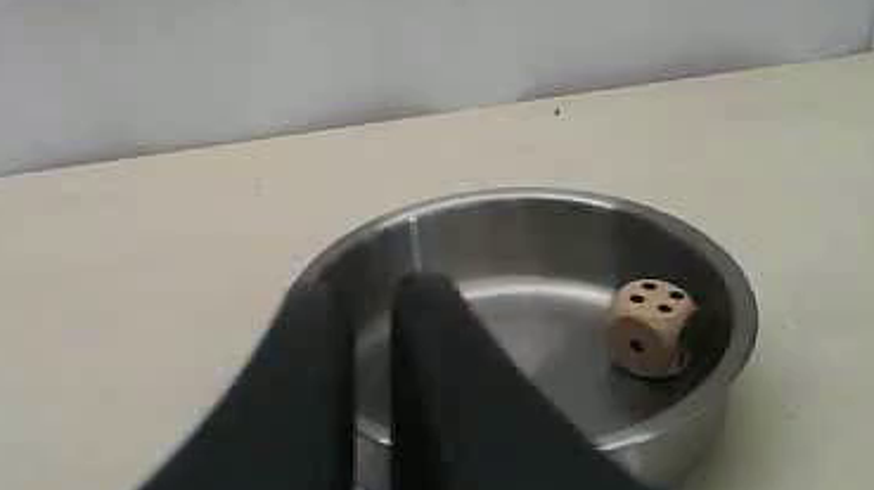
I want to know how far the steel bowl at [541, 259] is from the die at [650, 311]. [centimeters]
7.4 cm
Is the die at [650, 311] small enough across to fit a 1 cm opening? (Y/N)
N
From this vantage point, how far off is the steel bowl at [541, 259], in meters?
0.526 m
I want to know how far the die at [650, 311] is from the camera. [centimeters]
45.9 cm
